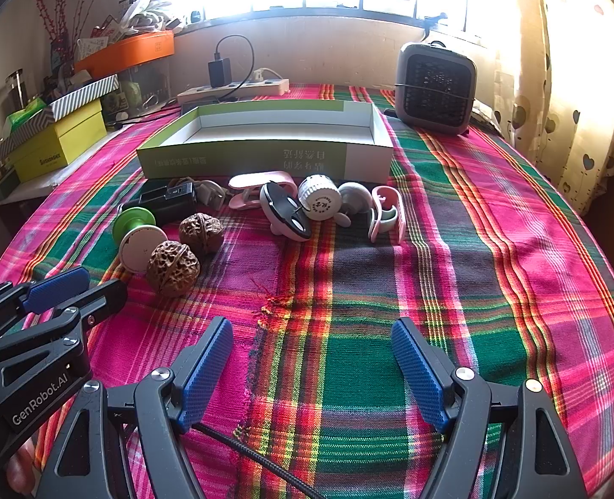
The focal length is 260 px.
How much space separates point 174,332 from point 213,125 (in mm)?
308

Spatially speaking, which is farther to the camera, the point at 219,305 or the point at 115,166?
the point at 115,166

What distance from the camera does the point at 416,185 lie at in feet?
0.69

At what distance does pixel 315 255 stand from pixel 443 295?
0.262ft

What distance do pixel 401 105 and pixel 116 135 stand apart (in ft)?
1.72

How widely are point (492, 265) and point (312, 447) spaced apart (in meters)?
0.15

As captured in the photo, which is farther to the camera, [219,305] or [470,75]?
[470,75]

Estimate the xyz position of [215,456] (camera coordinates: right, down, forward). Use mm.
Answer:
(-38, 85, 78)

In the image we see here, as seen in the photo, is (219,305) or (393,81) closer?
(219,305)

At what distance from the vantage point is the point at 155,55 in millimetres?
432

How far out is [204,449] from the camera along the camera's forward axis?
80mm

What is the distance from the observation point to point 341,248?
161 millimetres

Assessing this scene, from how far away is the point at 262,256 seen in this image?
156 millimetres

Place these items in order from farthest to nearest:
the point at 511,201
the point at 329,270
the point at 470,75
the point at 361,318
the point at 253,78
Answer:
the point at 253,78
the point at 470,75
the point at 511,201
the point at 329,270
the point at 361,318

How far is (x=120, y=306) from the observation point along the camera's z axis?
125 mm

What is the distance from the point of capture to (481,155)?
0.938 feet

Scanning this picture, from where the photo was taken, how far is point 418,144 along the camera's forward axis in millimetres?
287

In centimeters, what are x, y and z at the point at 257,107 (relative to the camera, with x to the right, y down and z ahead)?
(-6.6, -18.8, 30.6)

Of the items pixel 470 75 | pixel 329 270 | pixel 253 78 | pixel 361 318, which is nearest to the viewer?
pixel 361 318

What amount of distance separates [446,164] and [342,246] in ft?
0.59

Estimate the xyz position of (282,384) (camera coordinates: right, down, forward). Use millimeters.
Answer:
(-11, 59, 104)

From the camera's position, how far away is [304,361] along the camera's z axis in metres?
0.11

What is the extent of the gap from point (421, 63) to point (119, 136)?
0.53 metres
